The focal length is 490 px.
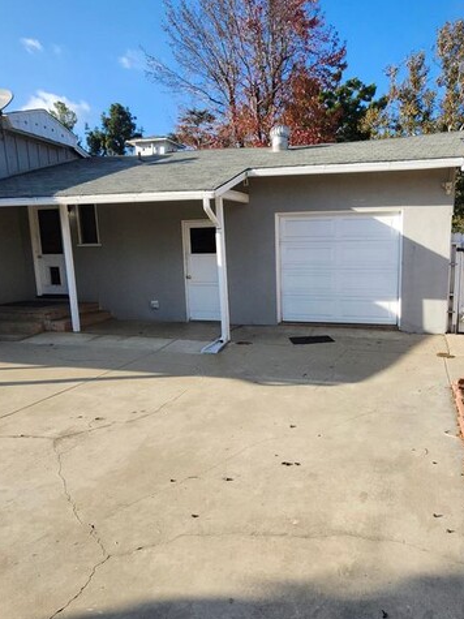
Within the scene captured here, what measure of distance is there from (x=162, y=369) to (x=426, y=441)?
393 centimetres

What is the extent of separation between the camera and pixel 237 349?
7805 millimetres

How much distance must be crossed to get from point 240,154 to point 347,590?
959 cm

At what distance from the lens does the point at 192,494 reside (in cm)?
345

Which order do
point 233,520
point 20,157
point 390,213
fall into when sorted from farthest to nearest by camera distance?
point 20,157 → point 390,213 → point 233,520

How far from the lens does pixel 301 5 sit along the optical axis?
1878cm

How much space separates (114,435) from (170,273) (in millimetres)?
6121

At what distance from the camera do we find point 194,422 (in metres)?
4.81

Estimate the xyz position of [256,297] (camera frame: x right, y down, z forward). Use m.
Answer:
(0.53, -0.22, 9.78)

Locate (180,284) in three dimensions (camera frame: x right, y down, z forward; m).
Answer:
(-1.01, -0.49, 10.38)

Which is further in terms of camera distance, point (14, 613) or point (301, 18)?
point (301, 18)

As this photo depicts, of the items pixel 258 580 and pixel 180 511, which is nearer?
pixel 258 580

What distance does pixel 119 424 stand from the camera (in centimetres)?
491

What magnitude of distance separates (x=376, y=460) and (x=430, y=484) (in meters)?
0.52

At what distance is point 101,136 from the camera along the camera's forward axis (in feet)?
119

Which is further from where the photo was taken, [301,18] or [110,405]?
[301,18]

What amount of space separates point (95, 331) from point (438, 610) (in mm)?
8352

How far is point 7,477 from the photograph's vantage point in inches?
154

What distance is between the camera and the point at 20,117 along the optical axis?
37.6 feet

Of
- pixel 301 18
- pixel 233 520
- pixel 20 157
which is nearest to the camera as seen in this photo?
pixel 233 520

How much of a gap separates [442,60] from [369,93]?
152 inches

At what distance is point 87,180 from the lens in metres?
9.78

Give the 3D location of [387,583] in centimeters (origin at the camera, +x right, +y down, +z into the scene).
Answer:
(81, 142, 236)
